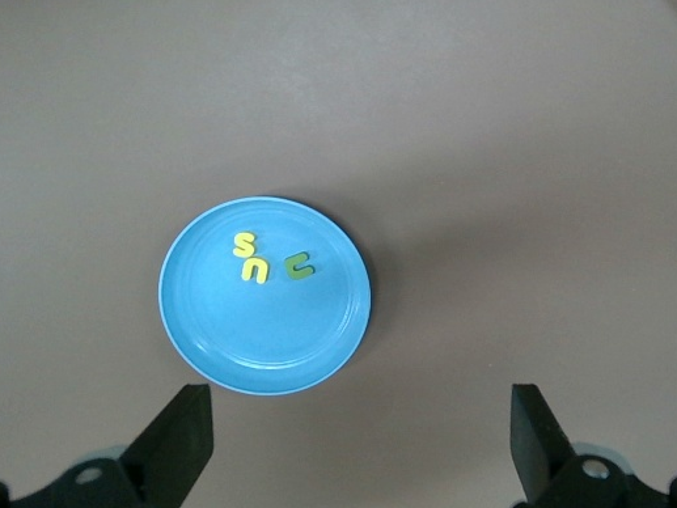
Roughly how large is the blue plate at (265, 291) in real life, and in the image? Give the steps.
True size ≈ 19.8 cm
Edge pixels: (159, 295), (369, 295)
Apparent size = 369 - 159 = 210 px
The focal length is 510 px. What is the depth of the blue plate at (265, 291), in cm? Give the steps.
Distance from the camera = focal length × true size / apparent size = 510 × 19.8 / 210 = 48.1 cm
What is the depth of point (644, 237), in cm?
51.5
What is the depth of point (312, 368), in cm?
50.3
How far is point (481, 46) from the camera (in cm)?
47.4
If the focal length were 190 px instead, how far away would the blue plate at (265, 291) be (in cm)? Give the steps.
Distance from the camera = focal length × true size / apparent size = 190 × 19.8 / 210 = 17.9 cm
